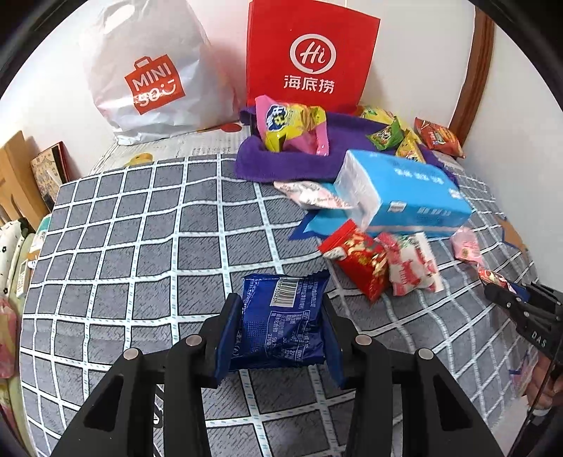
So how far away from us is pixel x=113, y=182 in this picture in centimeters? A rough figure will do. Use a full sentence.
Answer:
From the lens, pixel x=113, y=182 is about 21 centimeters away.
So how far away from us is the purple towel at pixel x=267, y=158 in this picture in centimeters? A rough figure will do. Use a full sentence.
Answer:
From the lens, the purple towel at pixel x=267, y=158 is about 22 centimeters away.
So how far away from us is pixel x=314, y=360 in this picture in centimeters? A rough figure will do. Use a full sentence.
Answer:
From the lens, pixel x=314, y=360 is about 9 centimeters away.
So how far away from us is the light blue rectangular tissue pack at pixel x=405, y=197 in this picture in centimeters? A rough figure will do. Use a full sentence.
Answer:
From the lens, the light blue rectangular tissue pack at pixel x=405, y=197 is about 17 centimeters away.
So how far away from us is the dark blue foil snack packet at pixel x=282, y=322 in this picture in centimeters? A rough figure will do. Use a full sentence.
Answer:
From the lens, the dark blue foil snack packet at pixel x=282, y=322 is about 10 centimeters away.
